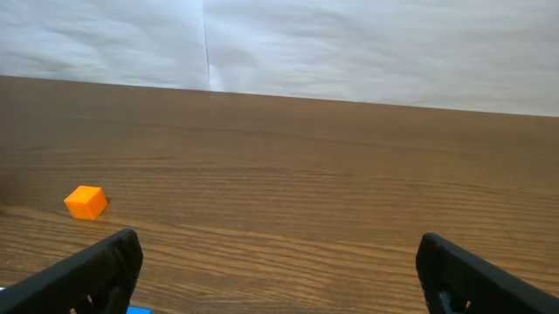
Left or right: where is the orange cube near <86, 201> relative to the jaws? left
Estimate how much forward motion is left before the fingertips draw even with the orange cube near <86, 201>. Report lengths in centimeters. 17.5
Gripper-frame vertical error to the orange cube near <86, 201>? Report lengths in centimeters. down by 11.3
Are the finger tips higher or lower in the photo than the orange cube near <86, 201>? lower
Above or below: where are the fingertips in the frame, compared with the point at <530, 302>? above
